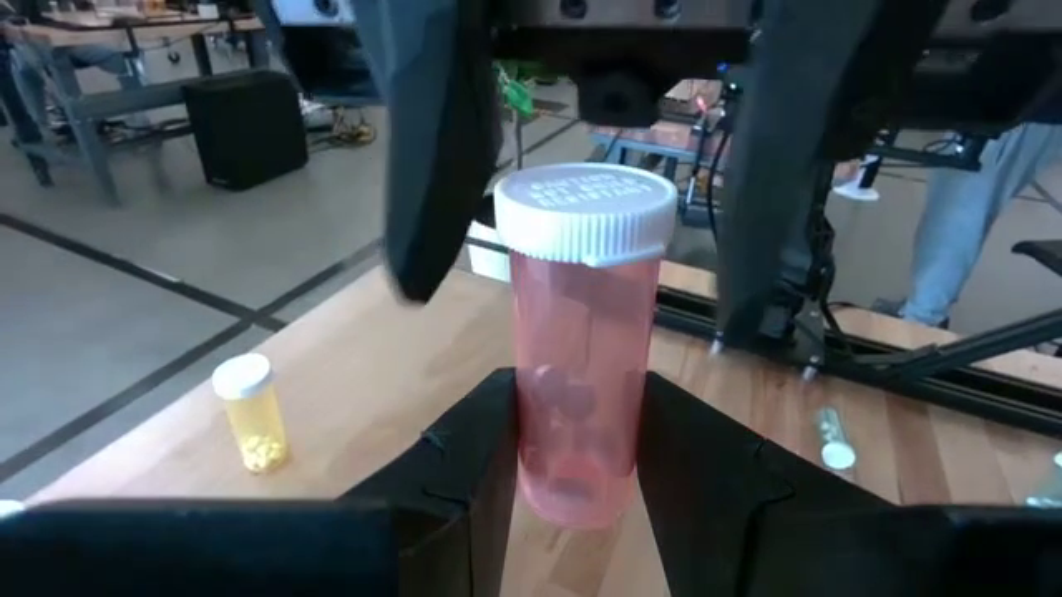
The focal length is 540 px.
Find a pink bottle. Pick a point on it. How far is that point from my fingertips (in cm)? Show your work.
Where the fingertips would meet: pixel (584, 397), depth ≈ 11.0 cm
Pink bottle: pixel (584, 214), depth ≈ 7.7 cm
Forward = object depth - fingertip depth = 7.7 - 11.0 = -3.3 cm
Right of the fingertips ≈ -0.3 cm
Down from the fingertips ≈ -3.2 cm
Straight-line distance = sqrt(forward^2 + right^2 + down^2) = sqrt((-3.3)^2 + (-0.3)^2 + (-3.2)^2) = 4.6 cm
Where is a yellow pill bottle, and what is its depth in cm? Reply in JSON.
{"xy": [241, 378], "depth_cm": 26.8}
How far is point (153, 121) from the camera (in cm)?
332.8
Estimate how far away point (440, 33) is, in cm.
8.9
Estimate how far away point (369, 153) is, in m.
3.755
